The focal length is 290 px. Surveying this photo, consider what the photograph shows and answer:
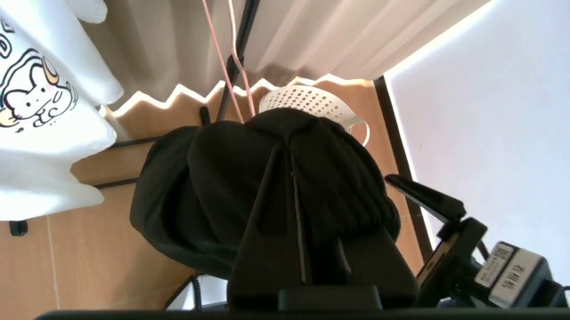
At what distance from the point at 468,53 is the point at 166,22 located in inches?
45.60

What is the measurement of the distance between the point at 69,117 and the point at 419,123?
1.460 meters

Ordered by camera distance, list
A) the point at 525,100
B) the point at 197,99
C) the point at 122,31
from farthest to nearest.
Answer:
the point at 197,99 > the point at 525,100 > the point at 122,31

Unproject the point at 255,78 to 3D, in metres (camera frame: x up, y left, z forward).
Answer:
(0.379, 0.130, 1.364)

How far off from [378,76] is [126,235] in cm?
154.4

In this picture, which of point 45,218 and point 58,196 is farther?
point 45,218

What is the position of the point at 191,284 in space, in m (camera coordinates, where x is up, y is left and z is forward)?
(-0.427, 0.312, 0.995)

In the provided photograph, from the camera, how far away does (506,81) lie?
3.539 feet

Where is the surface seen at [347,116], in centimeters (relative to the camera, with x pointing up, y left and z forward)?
(18.9, -28.4, 128.5)

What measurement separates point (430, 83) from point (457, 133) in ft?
0.910

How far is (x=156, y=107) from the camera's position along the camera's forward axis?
4.440 ft

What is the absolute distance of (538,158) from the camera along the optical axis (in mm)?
1024

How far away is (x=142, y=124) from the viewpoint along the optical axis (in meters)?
1.315

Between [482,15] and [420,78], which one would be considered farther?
[420,78]

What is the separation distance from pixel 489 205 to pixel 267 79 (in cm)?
114.3

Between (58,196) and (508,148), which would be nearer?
(58,196)

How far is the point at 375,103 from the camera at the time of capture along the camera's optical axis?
176.2cm

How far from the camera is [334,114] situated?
1.340 m

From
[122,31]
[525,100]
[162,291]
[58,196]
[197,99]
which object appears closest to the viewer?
[58,196]

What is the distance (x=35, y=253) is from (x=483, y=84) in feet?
6.147

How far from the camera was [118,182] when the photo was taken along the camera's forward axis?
122.8cm

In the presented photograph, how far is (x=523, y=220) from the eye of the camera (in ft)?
3.617

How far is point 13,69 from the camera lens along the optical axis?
1.520ft
